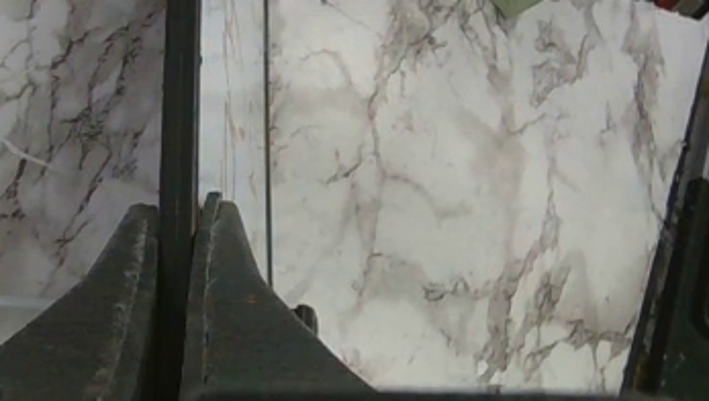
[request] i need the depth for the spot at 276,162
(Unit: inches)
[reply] Approximately 15.1 in.
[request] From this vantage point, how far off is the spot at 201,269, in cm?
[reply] Estimated at 11.2 cm.
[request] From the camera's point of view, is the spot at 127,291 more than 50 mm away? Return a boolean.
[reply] true
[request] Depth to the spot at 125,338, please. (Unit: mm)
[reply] Looks like 90 mm.
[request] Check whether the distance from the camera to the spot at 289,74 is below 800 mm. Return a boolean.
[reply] true
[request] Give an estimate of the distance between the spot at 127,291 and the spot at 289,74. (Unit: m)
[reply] Approximately 0.312 m.
